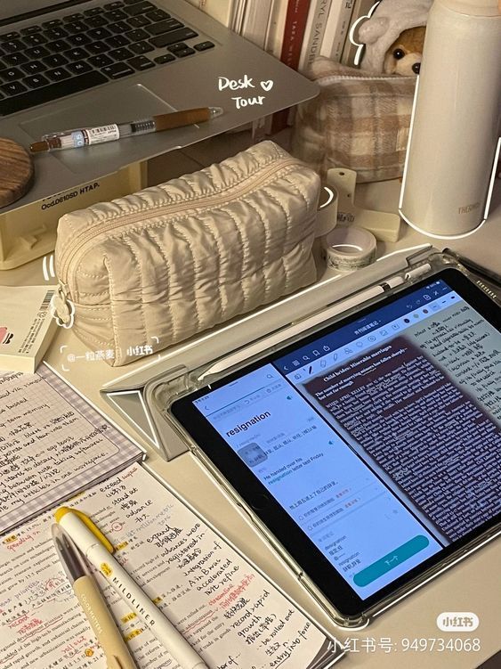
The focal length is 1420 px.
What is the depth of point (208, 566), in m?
0.913
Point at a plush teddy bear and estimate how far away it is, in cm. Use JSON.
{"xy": [406, 53], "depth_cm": 120.8}
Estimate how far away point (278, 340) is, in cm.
100.7
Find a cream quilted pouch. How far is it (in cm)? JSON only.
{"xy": [187, 254], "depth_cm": 98.2}
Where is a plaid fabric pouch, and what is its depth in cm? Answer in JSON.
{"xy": [355, 122], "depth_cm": 117.3}
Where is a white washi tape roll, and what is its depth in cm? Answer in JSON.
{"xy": [349, 248], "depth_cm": 111.7}
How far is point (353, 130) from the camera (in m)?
1.172
